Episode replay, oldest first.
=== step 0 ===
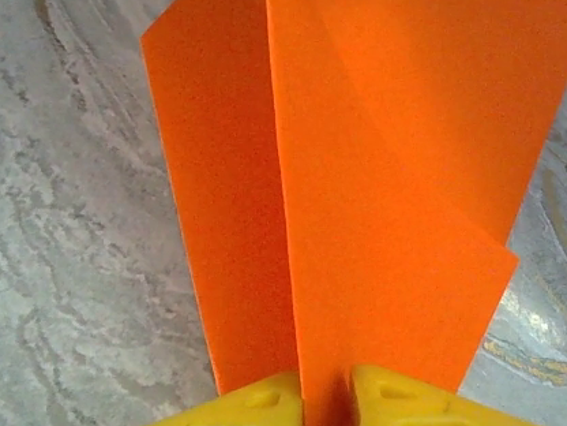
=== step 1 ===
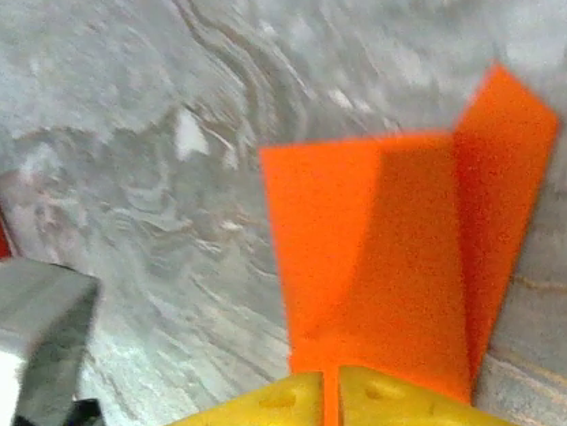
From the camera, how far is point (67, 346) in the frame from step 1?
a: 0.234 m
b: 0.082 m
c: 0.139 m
c: 0.139 m
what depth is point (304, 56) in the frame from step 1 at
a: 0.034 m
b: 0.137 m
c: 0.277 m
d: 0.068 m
b: 0.137 m
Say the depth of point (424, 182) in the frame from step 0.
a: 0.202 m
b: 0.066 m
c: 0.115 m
c: 0.115 m
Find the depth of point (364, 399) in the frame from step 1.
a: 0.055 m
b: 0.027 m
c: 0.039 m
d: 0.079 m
d: 0.079 m
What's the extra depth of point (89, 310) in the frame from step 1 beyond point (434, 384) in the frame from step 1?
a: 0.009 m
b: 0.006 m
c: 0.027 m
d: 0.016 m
c: 0.027 m
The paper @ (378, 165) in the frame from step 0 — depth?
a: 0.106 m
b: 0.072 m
a: 0.106 m
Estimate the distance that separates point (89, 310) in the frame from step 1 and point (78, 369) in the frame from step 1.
0.026 m
